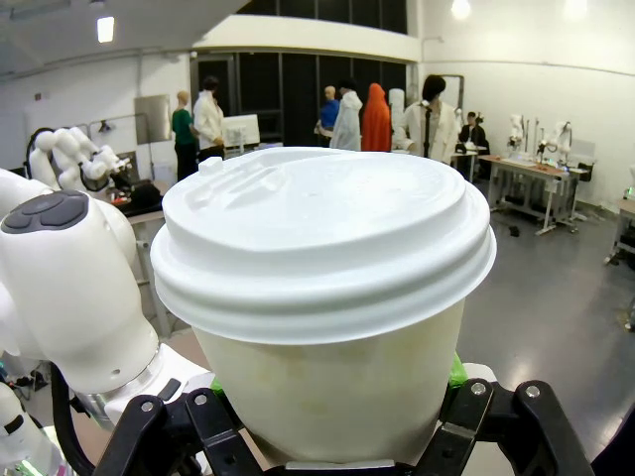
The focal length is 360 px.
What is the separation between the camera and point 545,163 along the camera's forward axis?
4.08 meters

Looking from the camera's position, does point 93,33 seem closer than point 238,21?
Yes

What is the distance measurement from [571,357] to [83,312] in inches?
100.79

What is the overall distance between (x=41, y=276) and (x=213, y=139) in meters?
4.22

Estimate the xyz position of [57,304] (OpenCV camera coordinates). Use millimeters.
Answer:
(-156, 35, 175)

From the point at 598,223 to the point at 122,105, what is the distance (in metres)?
7.91

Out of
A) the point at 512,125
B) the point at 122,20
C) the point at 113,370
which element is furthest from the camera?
the point at 512,125

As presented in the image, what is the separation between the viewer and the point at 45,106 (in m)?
4.57

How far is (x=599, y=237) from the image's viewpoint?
146.27 inches

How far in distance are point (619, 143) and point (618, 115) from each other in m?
0.46

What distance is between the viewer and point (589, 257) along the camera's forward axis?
10.456ft

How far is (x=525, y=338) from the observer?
6.984 ft

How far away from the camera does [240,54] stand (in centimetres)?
602.3

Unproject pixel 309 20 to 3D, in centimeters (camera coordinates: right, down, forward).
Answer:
(-18.1, -442.3, 612.3)

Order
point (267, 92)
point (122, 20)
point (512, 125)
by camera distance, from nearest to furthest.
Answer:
point (122, 20) < point (512, 125) < point (267, 92)

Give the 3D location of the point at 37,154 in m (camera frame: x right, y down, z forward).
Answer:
(-1.503, -0.492, 1.469)

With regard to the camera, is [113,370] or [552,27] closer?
[113,370]

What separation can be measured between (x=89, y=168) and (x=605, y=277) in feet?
14.40

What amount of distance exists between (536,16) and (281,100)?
5239mm

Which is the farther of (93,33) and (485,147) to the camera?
(485,147)

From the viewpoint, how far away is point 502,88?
19.314 feet

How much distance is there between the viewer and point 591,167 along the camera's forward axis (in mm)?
4261

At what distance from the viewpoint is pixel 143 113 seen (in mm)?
5557
